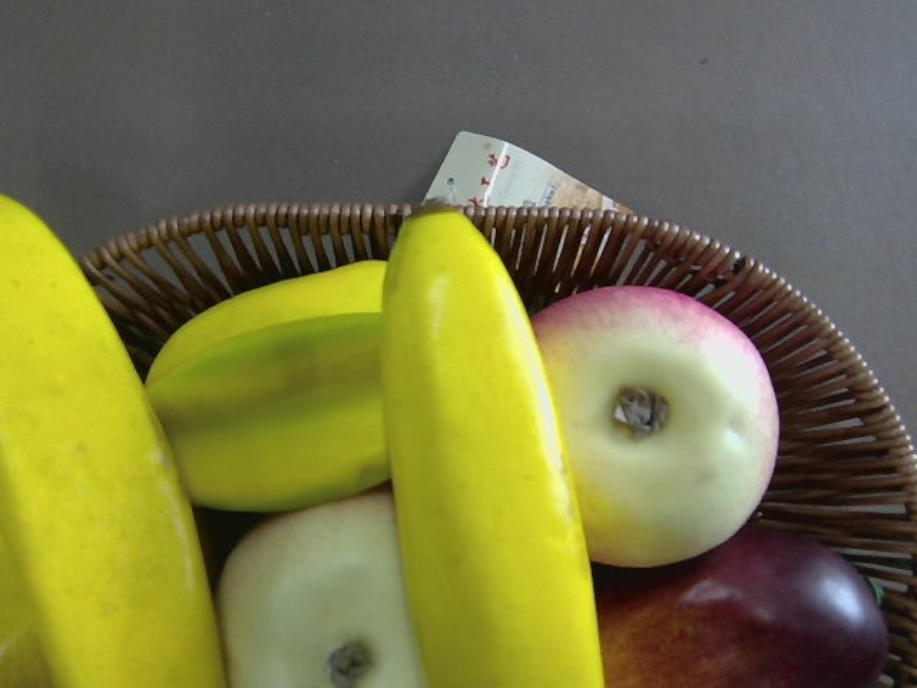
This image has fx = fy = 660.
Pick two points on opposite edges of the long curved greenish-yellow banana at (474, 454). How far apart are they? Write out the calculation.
True size ≈ 3.7 cm
Endpoints: (392, 466), (559, 442)
Apparent size = √((559 − 392)² + (466 − 442)²) = 169 px
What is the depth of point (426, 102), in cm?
24.9
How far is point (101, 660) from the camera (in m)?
0.140
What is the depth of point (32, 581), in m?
0.140
